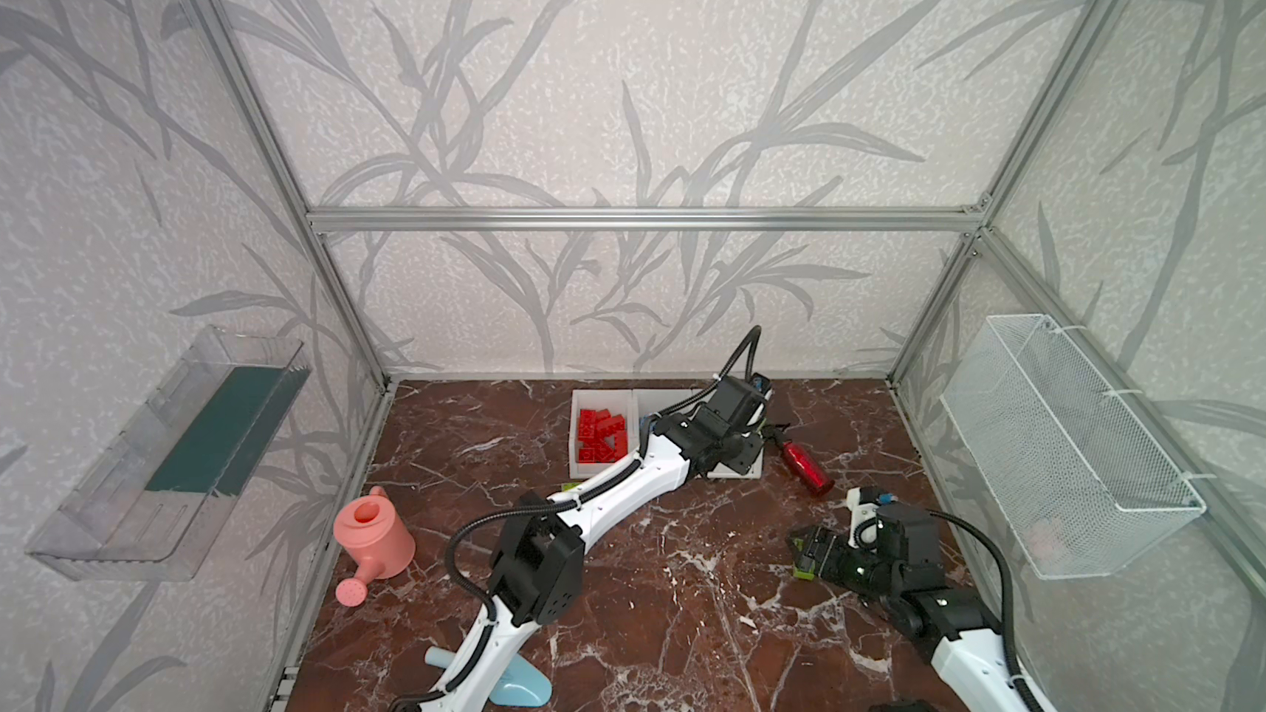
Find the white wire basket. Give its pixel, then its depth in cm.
(1101, 490), 61.9 cm
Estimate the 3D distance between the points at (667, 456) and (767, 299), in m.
0.613
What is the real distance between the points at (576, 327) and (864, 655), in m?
0.811
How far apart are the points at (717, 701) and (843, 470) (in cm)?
51.2
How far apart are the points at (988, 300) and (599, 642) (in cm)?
91.5
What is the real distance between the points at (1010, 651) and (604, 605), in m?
0.558
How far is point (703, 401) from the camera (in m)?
0.739
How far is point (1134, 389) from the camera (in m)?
0.703
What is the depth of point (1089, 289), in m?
0.784
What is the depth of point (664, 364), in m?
1.244
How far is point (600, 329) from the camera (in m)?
1.176
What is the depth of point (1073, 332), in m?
0.777
